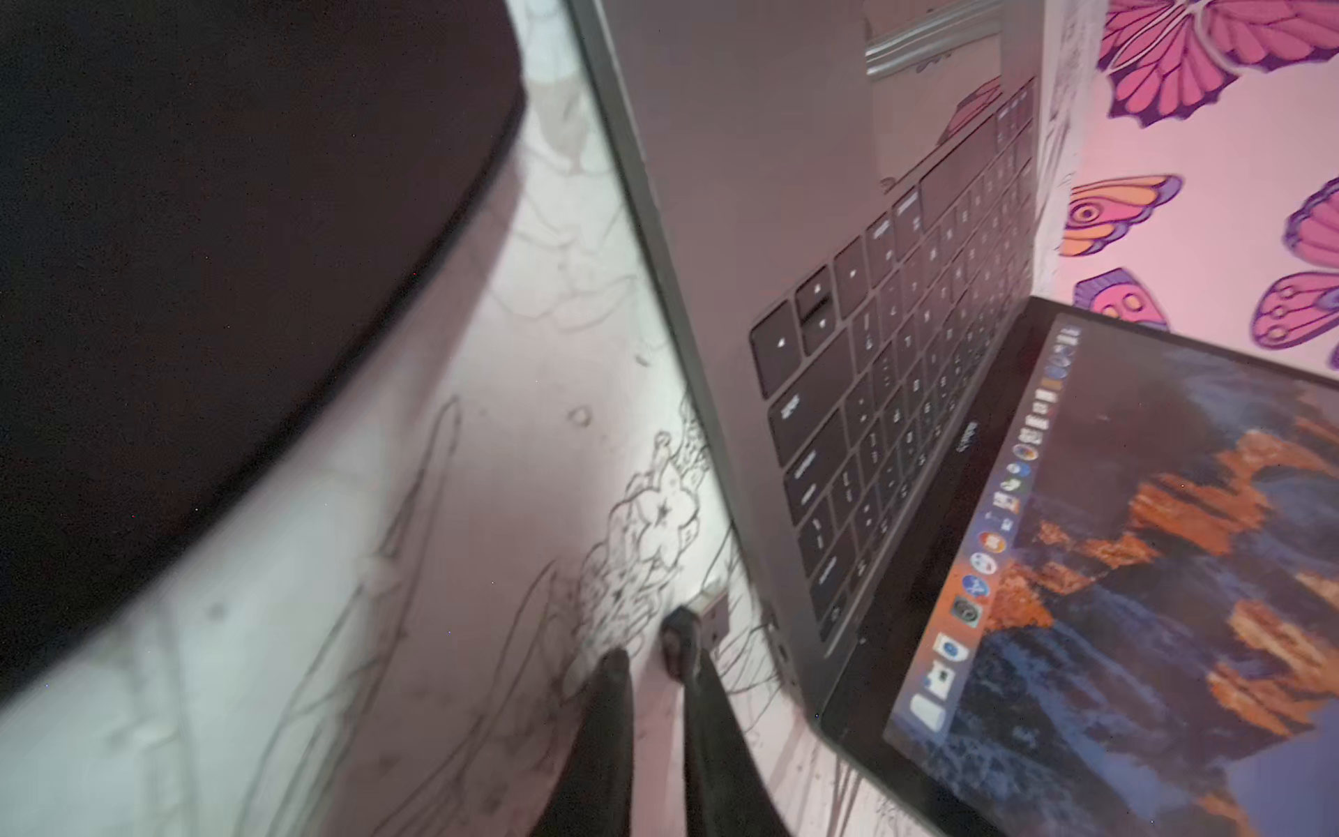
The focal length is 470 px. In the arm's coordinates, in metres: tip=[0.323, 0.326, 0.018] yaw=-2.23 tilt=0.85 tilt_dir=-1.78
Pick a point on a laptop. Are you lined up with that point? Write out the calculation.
Laptop: at (1034, 492)
Going straight down, the gripper lands at: (633, 659)
Gap right in the picture ≈ 0.189 m
Gap up in the picture ≈ 0.005 m
Picture right, in the arm's axes = (cos(yaw), sin(yaw)) = (cos(-2.23), sin(-2.23)) = (-0.612, -0.790)
Picture up, in the arm's axes = (-sin(yaw), cos(yaw)) = (0.790, -0.612)
Move = gap right * picture right + gap up * picture up = 0.189 * (-0.612, -0.790) + 0.005 * (0.790, -0.612) = (-0.112, -0.152) m
New position = tip + move = (0.323, 0.326) + (-0.112, -0.152) = (0.211, 0.174) m
Length of the move = sqrt((-0.112)^2 + (-0.152)^2) = 0.189 m
Lined up (within 0.02 m)? 0.189 >= 0.02, so no
